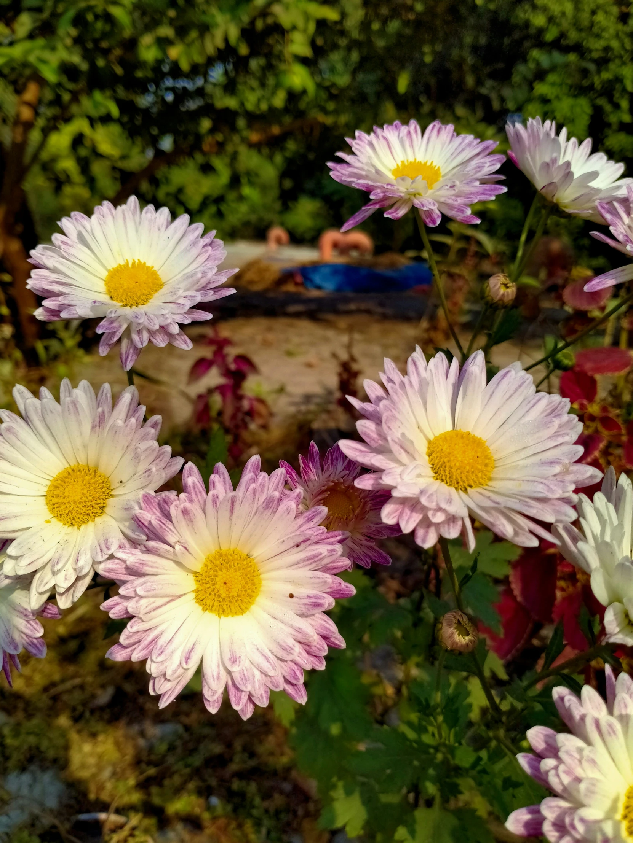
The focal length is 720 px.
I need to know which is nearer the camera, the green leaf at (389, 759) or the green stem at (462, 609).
the green stem
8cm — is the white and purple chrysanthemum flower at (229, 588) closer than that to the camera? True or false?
false
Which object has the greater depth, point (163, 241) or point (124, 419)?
point (163, 241)
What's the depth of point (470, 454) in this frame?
20cm
